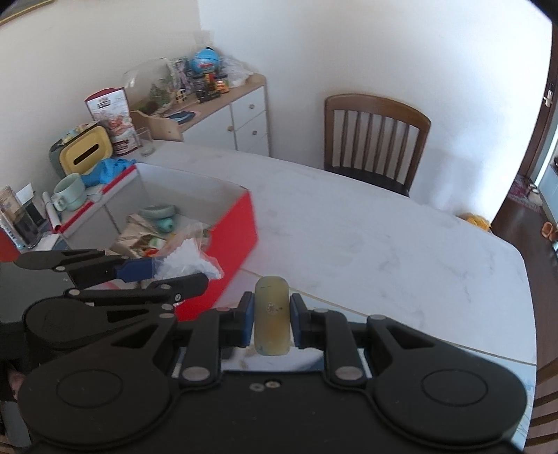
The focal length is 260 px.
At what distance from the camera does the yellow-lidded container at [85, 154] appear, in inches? 23.6 inches
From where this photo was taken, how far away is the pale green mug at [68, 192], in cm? 50.0 centimetres
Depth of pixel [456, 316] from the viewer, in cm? 31.1 centimetres
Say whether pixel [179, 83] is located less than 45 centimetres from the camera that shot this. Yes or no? no
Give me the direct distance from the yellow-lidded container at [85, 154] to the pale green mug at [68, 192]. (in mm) 174 millimetres
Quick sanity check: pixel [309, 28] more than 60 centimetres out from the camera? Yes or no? yes
